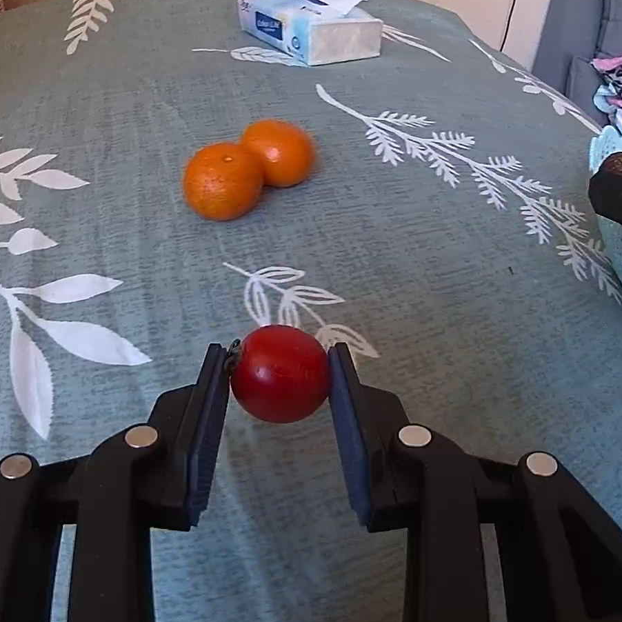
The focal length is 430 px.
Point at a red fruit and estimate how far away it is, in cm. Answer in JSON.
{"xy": [280, 376], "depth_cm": 10.6}
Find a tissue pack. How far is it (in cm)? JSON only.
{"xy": [283, 18], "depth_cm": 34.5}
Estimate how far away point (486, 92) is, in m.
0.363
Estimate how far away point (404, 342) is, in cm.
17.1
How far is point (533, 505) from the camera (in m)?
0.052
